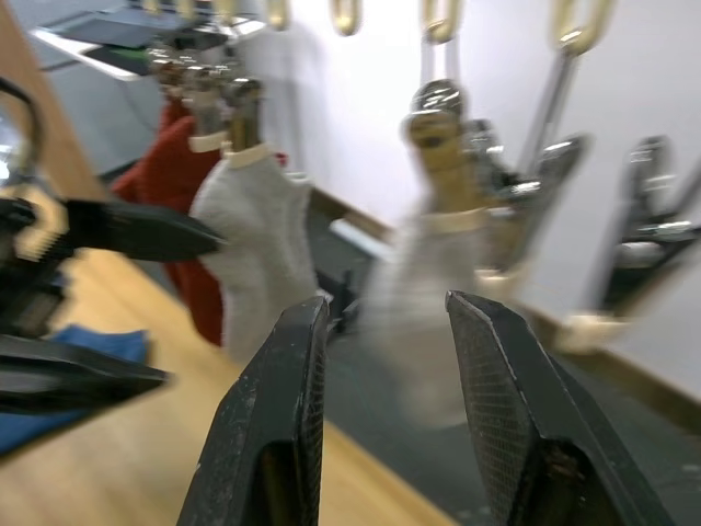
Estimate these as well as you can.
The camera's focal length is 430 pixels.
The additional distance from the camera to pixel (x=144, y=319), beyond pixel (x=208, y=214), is fourteen centimetres.
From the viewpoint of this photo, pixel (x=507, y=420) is seven centimetres away.
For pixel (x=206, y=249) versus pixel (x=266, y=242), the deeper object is pixel (x=266, y=242).
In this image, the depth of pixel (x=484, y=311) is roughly eight centimetres.
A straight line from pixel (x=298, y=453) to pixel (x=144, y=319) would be thirty-four centimetres long.
